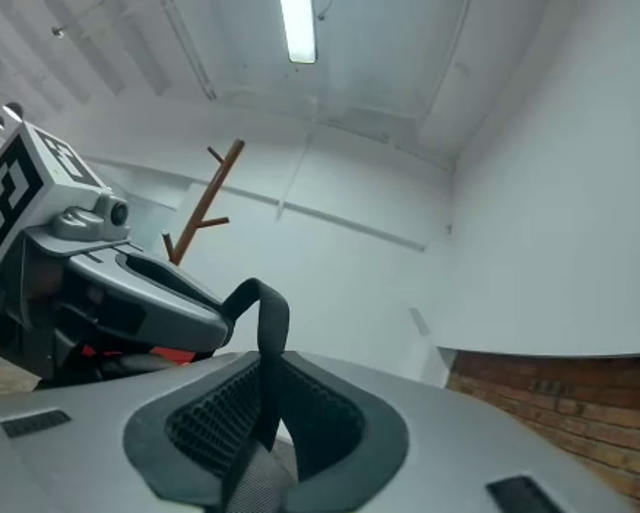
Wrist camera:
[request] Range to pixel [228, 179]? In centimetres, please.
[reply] 186.4cm.
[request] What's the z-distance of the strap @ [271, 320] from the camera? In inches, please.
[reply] 4.5in.
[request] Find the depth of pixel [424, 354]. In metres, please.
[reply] 1.488m.
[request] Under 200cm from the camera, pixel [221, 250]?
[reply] Yep.
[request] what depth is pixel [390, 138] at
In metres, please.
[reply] 1.978m.
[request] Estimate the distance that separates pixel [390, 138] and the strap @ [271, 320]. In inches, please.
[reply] 91.1in.
